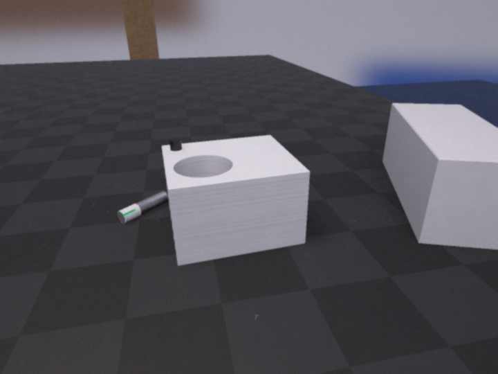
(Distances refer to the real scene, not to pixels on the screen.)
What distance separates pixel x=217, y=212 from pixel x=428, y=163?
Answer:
14.5 cm
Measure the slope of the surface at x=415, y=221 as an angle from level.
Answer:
90 deg
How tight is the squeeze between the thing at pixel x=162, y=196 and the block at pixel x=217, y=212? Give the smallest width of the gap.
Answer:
0.7 cm
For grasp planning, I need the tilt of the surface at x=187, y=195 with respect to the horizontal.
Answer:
90 deg
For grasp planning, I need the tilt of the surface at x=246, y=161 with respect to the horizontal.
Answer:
0 deg
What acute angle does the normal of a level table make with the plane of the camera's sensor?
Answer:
26 deg
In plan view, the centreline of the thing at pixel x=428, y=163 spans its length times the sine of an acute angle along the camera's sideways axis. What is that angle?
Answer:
10 deg
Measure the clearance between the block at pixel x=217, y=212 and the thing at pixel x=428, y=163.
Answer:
7.9 cm
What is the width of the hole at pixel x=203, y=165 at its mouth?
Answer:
4.0 cm
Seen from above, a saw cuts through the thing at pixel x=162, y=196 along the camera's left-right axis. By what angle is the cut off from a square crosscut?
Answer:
38 deg
